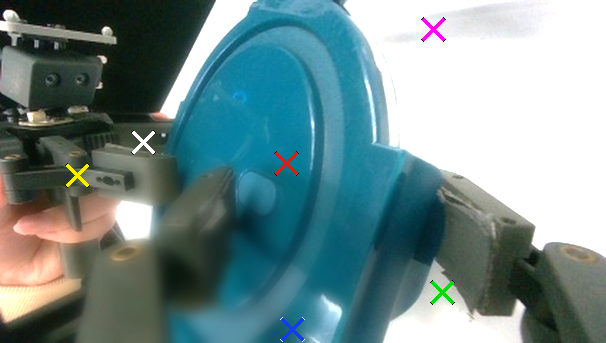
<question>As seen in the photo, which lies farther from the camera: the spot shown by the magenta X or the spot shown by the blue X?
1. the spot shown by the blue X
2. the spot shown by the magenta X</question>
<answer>2</answer>
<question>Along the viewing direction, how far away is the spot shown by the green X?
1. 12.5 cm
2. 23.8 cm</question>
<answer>1</answer>
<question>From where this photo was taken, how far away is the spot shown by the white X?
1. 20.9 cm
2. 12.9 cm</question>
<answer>1</answer>
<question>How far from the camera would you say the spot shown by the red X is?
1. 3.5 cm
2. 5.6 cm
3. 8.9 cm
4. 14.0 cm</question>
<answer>3</answer>
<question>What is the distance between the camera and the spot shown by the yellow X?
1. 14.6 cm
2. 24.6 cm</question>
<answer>1</answer>
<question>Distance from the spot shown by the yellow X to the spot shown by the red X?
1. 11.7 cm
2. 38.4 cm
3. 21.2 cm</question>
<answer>1</answer>
